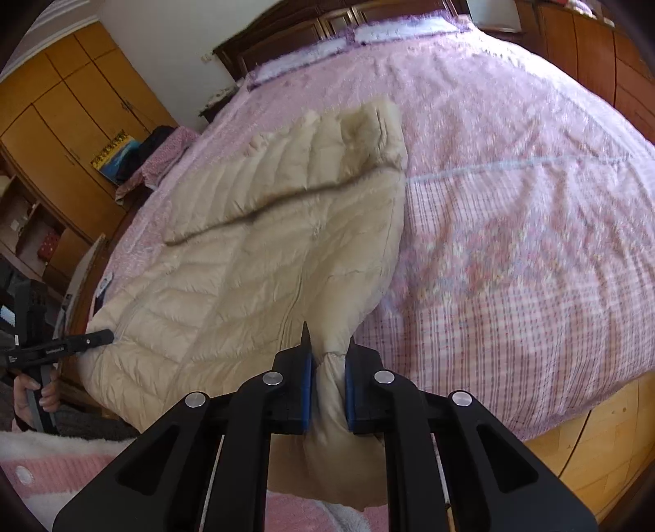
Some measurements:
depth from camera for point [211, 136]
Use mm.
974 mm
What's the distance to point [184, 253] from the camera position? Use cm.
41.1 cm
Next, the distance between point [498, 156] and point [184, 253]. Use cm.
53.0 cm
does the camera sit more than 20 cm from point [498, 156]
yes
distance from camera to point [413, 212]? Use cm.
26.5 cm
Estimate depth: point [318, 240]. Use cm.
26.6 cm
